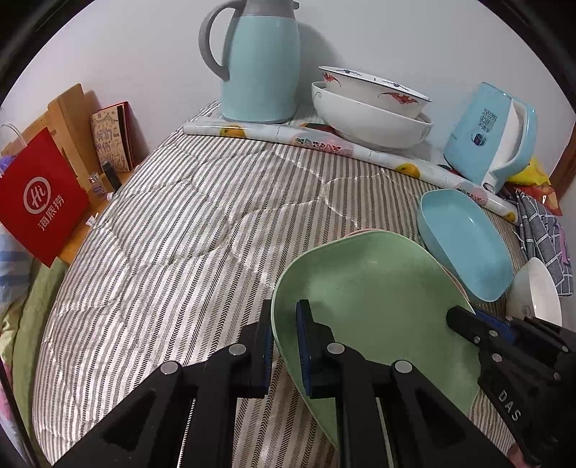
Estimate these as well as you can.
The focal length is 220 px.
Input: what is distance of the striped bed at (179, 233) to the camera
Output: I'd estimate 7.5 inches.
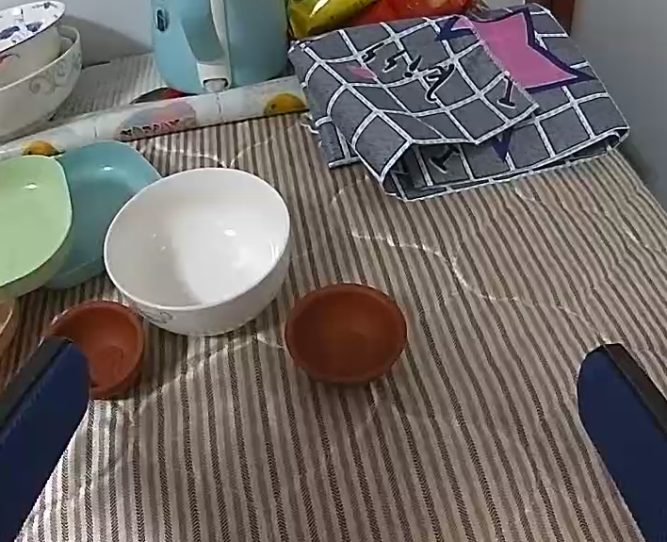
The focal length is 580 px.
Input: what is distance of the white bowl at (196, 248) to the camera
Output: I'd estimate 16.0 inches.
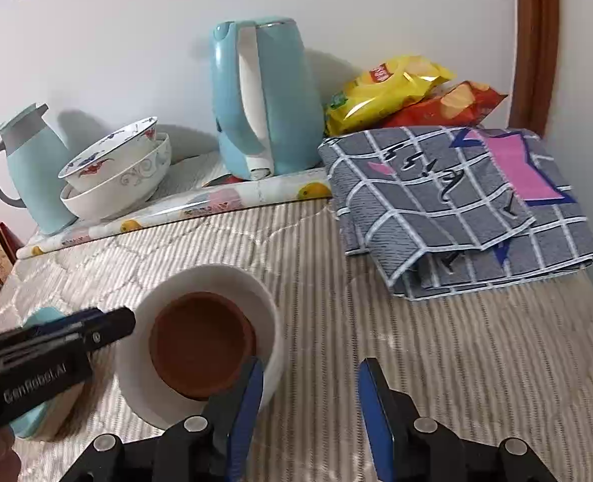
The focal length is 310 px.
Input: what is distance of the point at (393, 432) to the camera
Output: I'd estimate 2.6 inches.
